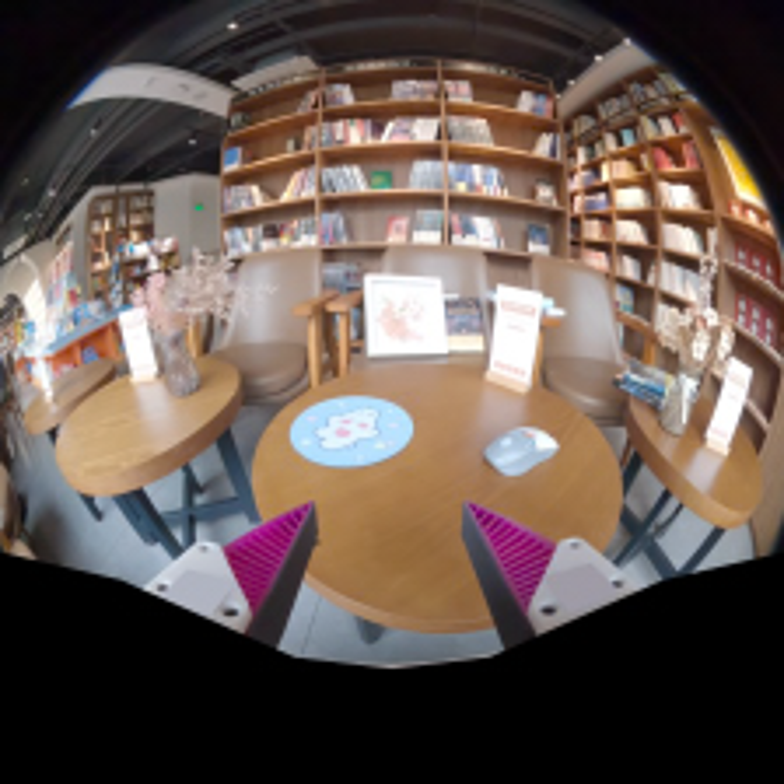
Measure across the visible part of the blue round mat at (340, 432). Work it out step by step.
Real size ~ 19.6 cm
Edge pixels: (292, 432), (411, 432)
Size in the image = 411 - 292 = 119 px
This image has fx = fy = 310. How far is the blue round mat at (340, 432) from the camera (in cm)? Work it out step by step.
Depth = focal length * real size / size in the image = 310 * 19.6 / 119 = 51.1 cm
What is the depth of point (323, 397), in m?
0.59
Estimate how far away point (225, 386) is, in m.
0.63
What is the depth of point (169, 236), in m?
4.41
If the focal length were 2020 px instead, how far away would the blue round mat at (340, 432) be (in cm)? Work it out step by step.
Depth = focal length * real size / size in the image = 2020 * 19.6 / 119 = 332.7 cm
